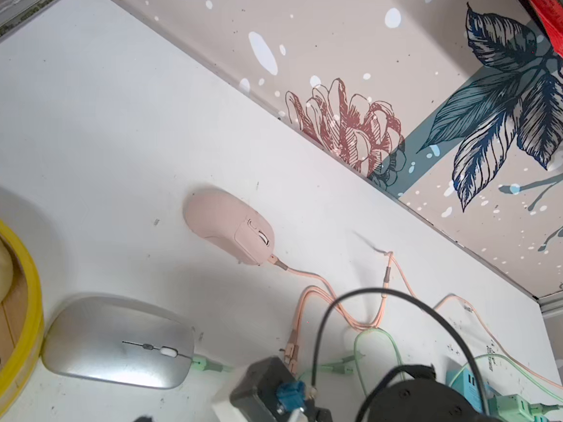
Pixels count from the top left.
Measured across, the wireless mouse at pixel (221, 219) comes to 0.054 meters.
Physically, the wireless mouse at pixel (221, 219) is about 0.109 meters in length.
The photo places the wireless mouse at pixel (221, 219) at a depth of 0.360 meters.
